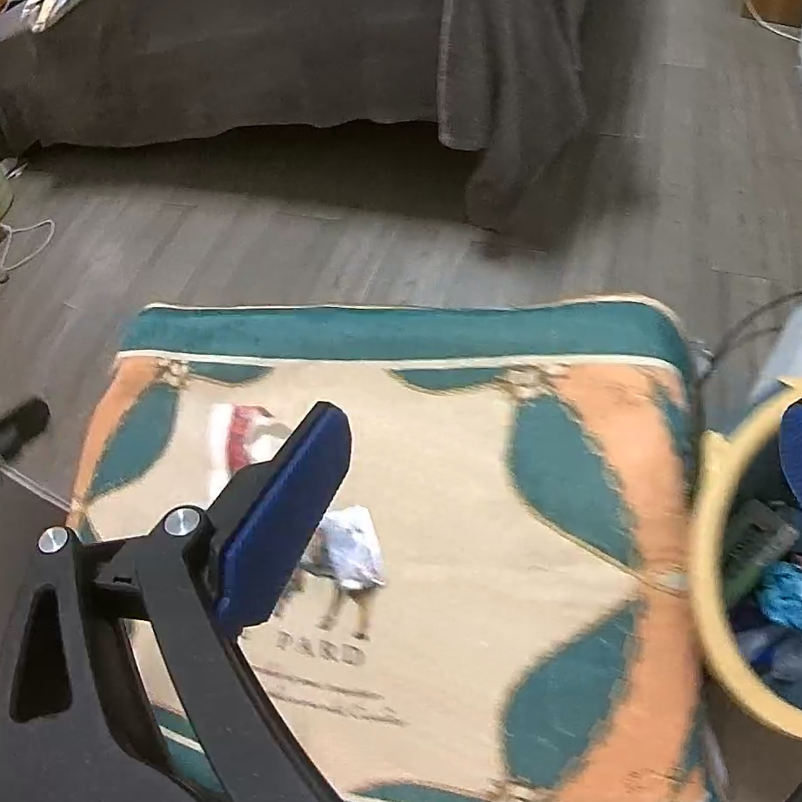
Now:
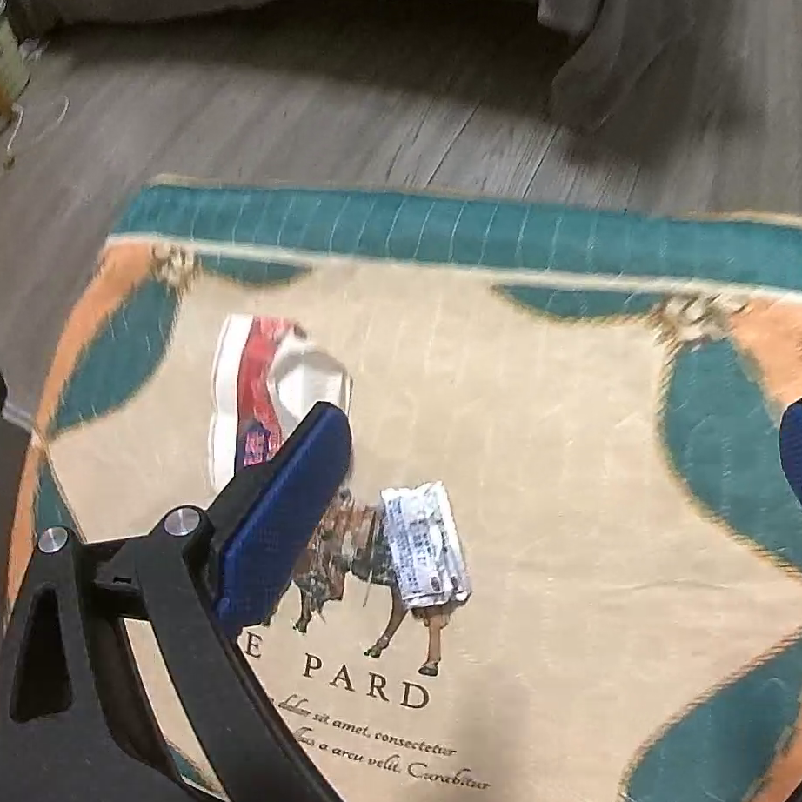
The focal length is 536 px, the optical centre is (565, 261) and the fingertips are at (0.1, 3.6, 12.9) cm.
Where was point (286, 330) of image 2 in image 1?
[256, 412]
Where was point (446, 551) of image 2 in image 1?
[369, 551]
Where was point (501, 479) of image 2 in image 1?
[400, 502]
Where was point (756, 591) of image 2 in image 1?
[581, 573]
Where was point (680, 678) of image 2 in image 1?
[532, 638]
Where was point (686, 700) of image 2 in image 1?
[538, 655]
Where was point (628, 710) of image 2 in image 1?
[497, 662]
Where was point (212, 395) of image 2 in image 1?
[208, 459]
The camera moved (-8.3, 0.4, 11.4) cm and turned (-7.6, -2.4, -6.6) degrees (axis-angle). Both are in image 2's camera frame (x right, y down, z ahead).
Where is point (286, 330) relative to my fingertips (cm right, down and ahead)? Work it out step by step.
Same point in image 1: (256, 412)
Lens distortion: too large to triangulate
Estimated depth ≈ 25.6 cm
Right of the camera ≈ -14.8 cm
Down from the camera ≈ 3.7 cm
Offset = (right, down, depth) − fingertips = (-14.8, 3.7, 25.6) − (0.1, 3.6, 12.9) = (-14.9, 0.1, 12.7) cm
Between the fingers? no
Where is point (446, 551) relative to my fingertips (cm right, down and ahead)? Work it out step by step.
Same point in image 1: (369, 551)
Lens distortion: too large to triangulate
Estimated depth ≈ 20.9 cm
Right of the camera ≈ -5.3 cm
Down from the camera ≈ 12.9 cm
Offset = (right, down, depth) − fingertips = (-5.3, 12.9, 20.9) − (0.1, 3.6, 12.9) = (-5.4, 9.3, 8.0) cm
Between the fingers? no
